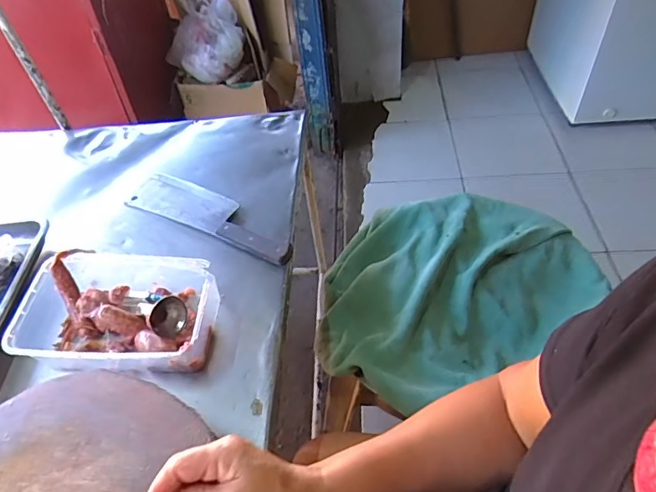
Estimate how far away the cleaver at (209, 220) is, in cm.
81.3
